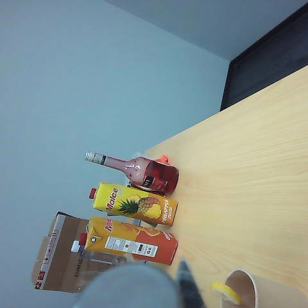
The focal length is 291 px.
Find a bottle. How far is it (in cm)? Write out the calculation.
Location: (141, 172)
Opposite edges: (84, 156), (177, 182)
Size in pixels = √((177 - 84)² + (182 - 156)²) = 97 px
Physical size ≈ 28.8 cm
Distance from the camera = focal length × physical size / size in pixels = 291 × 28.8 / 97 = 86.4 cm
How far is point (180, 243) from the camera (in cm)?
76.9
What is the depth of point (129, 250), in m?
0.729
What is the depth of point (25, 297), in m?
1.399
